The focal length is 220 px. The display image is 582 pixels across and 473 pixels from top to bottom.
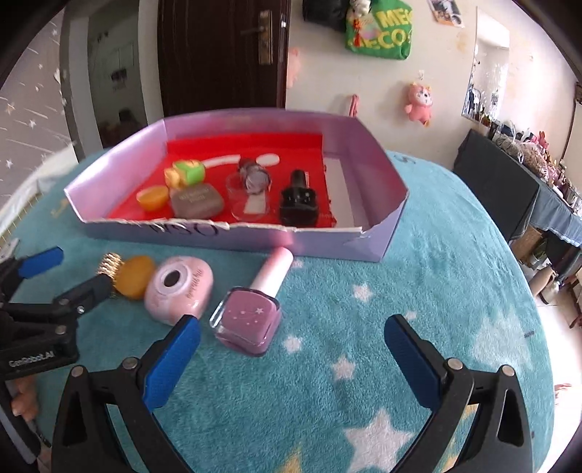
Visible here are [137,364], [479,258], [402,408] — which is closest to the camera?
[137,364]

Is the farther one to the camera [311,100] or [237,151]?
[311,100]

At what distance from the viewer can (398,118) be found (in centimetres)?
98.7

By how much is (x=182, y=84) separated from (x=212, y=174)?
1097 millimetres

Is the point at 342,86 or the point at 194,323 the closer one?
the point at 194,323

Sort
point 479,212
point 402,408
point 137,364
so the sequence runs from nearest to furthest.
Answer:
point 137,364
point 402,408
point 479,212

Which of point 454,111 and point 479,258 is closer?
point 479,258

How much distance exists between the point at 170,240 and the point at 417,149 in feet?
4.64

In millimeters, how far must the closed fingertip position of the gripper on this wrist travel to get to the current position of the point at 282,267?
35

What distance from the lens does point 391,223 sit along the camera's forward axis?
0.461 feet

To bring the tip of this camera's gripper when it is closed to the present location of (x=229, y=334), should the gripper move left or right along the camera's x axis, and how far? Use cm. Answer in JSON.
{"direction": "left", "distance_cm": 3.6}

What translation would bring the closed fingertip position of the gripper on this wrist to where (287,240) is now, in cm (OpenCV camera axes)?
(-0.4, -4.5, 2.3)

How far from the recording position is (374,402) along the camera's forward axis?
0.330 ft

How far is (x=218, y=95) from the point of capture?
2.735 ft

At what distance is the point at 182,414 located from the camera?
9.1 cm

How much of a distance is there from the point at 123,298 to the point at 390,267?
220mm

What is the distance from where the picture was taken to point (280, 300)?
148 mm

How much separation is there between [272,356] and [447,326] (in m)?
0.13

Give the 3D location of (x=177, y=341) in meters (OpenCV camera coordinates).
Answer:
(-0.049, 0.038, 0.081)

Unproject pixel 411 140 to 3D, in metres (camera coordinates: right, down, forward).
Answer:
(0.715, -0.668, 1.063)

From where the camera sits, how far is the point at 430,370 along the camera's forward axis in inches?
2.34

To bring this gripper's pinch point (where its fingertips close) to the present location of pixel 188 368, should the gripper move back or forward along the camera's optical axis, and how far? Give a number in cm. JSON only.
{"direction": "back", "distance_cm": 1.8}

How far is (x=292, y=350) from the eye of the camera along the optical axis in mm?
125

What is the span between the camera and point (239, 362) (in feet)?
0.39

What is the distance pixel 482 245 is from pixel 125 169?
0.47 metres

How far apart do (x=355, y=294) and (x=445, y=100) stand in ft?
4.62

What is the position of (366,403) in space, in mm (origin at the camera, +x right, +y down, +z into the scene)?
(43, 86, 101)
